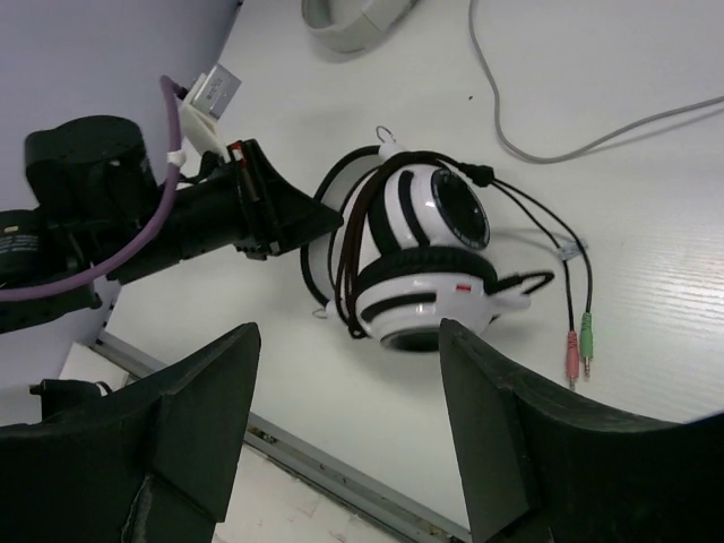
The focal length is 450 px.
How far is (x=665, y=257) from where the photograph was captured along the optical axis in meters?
0.320

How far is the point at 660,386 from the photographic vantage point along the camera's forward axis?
0.978 feet

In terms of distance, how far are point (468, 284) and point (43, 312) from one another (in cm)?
29.2

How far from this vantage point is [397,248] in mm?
302

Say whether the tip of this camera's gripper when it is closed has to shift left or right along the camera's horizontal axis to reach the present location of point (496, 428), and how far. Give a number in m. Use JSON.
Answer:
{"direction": "right", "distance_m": 0.031}

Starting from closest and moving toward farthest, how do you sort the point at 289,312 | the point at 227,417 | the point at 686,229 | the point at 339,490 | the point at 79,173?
the point at 227,417 → the point at 79,173 → the point at 686,229 → the point at 339,490 → the point at 289,312

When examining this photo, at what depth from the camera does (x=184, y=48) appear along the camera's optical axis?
2.612ft

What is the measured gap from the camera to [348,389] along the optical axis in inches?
16.83

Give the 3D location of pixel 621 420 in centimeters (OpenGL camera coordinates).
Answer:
(4.0, -2.3, -7.0)

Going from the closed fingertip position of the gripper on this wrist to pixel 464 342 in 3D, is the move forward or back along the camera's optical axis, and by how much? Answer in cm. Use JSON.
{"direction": "back", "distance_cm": 2.7}

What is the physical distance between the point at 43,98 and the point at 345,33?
1.504 feet

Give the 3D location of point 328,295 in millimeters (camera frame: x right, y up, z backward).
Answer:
(-32, -19, -405)

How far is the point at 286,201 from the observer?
0.394 m

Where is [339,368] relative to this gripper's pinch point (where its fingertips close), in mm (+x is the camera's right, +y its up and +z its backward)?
(-19, -73, -292)

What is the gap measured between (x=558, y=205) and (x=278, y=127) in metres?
0.399

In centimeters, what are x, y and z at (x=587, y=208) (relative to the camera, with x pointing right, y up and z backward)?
(18.1, 5.4, -36.0)

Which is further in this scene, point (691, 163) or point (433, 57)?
point (433, 57)

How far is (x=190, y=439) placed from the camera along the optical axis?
9.2cm

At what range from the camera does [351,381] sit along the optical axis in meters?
0.429

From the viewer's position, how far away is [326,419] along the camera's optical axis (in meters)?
0.431

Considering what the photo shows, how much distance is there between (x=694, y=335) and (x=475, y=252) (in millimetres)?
156

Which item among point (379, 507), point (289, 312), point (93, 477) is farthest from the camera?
point (289, 312)

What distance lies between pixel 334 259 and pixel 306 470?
20.5cm

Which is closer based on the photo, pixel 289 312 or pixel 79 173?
pixel 79 173

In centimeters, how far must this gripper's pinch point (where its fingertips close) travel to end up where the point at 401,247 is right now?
15.9

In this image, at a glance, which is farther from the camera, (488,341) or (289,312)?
(289,312)

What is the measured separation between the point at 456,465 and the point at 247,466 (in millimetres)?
227
